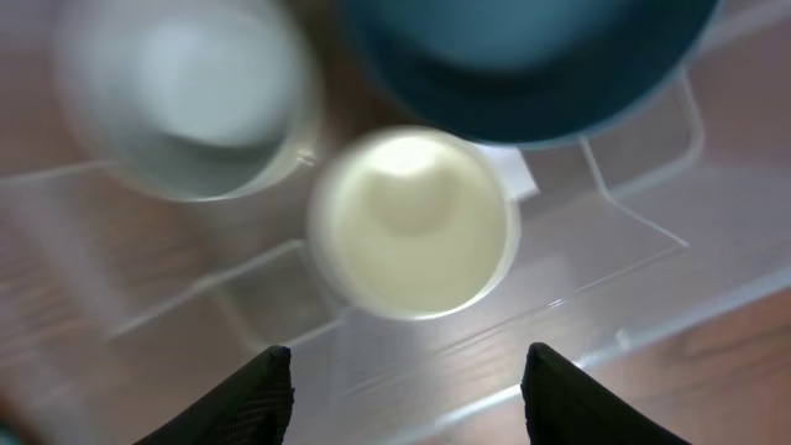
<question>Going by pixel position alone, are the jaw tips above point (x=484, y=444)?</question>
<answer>Yes</answer>
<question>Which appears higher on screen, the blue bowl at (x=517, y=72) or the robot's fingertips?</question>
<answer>The blue bowl at (x=517, y=72)</answer>
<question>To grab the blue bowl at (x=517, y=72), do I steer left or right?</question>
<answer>Right</answer>
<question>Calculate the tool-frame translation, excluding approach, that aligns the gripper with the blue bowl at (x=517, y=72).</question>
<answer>6.9 cm to the right / 4.9 cm up</answer>
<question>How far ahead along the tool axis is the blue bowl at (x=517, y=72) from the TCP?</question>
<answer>17.8 cm</answer>
